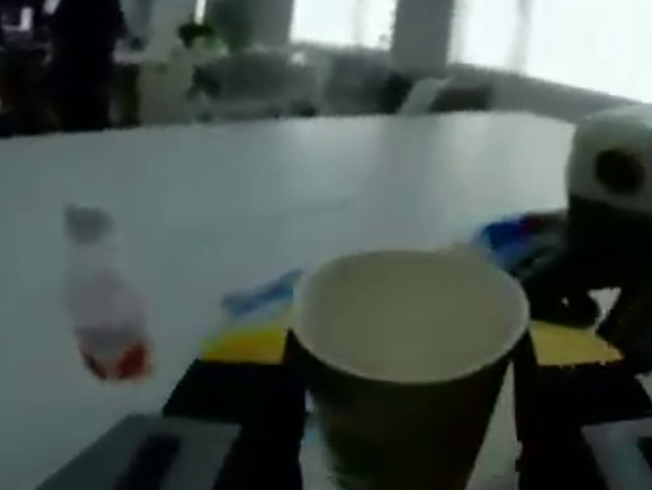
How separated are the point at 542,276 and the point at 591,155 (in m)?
0.065

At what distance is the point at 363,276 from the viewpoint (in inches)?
5.23

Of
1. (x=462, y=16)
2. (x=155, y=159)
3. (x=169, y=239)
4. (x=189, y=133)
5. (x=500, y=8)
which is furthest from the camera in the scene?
(x=462, y=16)

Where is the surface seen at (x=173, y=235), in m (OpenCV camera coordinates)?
(-0.210, -0.005, 0.554)

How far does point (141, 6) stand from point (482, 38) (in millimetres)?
4999

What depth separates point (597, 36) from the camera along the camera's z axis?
1.869m

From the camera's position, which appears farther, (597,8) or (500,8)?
(500,8)

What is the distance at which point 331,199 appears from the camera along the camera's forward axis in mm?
717

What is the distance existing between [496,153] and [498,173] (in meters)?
0.209

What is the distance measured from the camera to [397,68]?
3261 mm

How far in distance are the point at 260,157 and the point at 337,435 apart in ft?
2.759

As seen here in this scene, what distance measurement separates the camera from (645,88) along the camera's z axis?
173.3cm

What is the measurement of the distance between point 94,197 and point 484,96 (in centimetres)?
272.0

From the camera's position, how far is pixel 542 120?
1881 mm

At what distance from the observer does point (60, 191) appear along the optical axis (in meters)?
0.626

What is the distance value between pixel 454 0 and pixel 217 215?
112.91 inches

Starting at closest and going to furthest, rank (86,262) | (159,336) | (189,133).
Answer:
1. (86,262)
2. (159,336)
3. (189,133)

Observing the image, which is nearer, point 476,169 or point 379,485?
point 379,485

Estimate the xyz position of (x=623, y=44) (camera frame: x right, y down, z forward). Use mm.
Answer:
(1687, -1082, 1752)

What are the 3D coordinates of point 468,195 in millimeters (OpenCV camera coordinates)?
(278, -93, 784)

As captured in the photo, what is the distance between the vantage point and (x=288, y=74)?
2.515m

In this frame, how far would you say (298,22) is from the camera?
14.176 feet

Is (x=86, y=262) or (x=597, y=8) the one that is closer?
(x=86, y=262)
